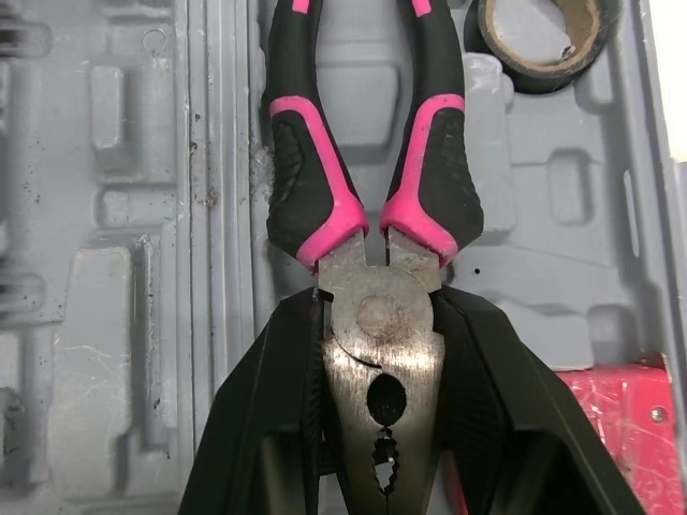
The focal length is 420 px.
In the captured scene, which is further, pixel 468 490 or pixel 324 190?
pixel 324 190

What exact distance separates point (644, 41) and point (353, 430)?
0.13 m

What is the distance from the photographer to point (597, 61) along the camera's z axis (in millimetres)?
125

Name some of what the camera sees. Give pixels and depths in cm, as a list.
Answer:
- pink-and-black-handled steel pliers (310, 181): 9.2 cm

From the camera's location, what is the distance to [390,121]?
0.12m

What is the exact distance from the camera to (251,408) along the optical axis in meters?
0.06

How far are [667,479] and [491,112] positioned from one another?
10.8 cm

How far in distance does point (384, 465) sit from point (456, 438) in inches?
0.56

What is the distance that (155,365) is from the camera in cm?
10.9

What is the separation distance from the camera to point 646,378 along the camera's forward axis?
0.359ft

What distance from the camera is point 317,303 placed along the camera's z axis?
8.4 centimetres

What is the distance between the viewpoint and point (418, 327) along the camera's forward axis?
0.266 ft

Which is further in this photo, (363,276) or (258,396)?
(363,276)

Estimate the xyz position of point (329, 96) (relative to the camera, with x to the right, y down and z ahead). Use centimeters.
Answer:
(-0.4, -4.9, 12.3)

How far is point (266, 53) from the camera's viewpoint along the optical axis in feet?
0.39

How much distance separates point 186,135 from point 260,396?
76 millimetres

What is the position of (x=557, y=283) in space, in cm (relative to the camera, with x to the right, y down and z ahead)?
(6.2, 0.6, 12.1)

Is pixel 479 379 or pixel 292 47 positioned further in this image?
pixel 292 47
